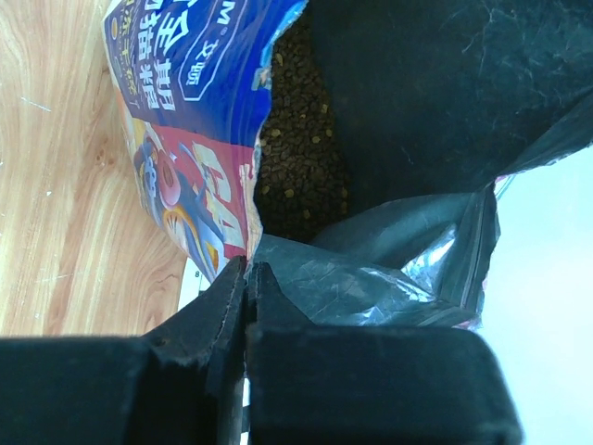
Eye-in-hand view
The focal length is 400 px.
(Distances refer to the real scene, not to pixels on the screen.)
1. what is distance between the point at (94, 45) and the point at (80, 235)
16.3 cm.
2. what is distance between the point at (530, 354) and the point at (590, 421)
8.0 cm.
3. what is distance between the point at (557, 407) and the point at (453, 68)
42.3 cm.
4. As seen in the photo, which lies farther from the camera: the point at (94, 45) or the point at (557, 407)?
The point at (557, 407).
5. For this image, determine the depth of the point at (80, 235).
33.4 cm.
6. Given the point at (173, 290) and the point at (453, 68), return the one farther from the camera.
The point at (173, 290).
